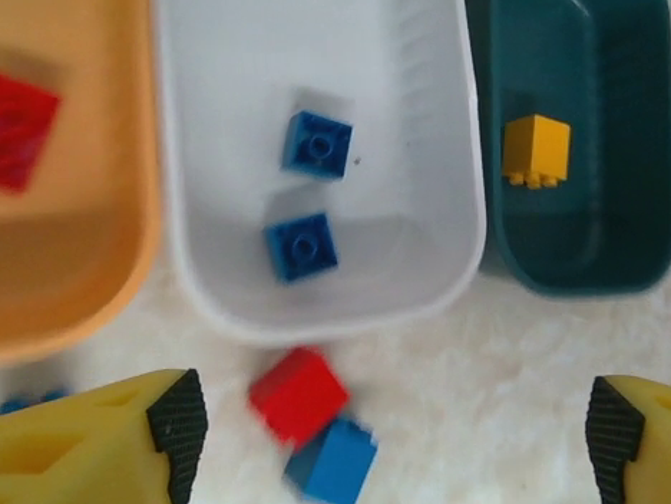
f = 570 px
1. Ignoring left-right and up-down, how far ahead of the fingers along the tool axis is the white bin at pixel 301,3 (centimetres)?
28.4 centimetres ahead.
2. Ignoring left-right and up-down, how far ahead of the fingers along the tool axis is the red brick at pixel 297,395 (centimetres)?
14.4 centimetres ahead.
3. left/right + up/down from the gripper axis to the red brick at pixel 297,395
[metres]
Go 0.050 metres left and 0.147 metres down.
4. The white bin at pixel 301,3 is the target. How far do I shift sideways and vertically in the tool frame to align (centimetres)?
Move 5.7 centimetres left and 2.6 centimetres up.
